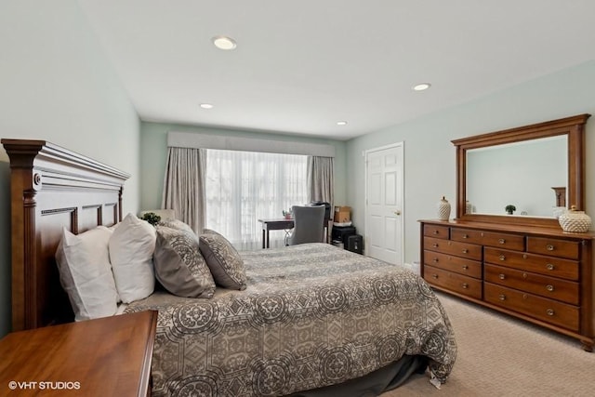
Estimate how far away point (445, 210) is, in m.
3.496
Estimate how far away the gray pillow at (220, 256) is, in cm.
165.3
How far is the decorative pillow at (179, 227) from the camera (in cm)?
247.3
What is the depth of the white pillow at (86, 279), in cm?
114.6
